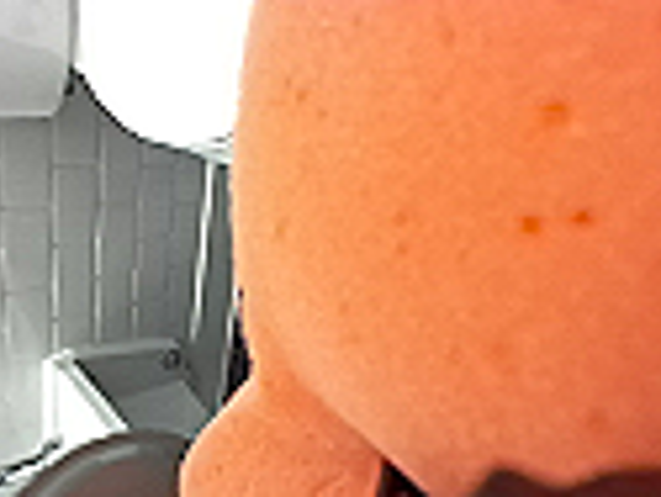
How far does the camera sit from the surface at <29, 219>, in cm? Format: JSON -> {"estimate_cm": 87.5}
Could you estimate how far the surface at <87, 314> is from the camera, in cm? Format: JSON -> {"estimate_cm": 101.7}
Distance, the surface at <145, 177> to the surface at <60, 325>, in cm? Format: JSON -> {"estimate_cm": 35.2}
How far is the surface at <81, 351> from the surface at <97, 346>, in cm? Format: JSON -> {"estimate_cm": 3.6}
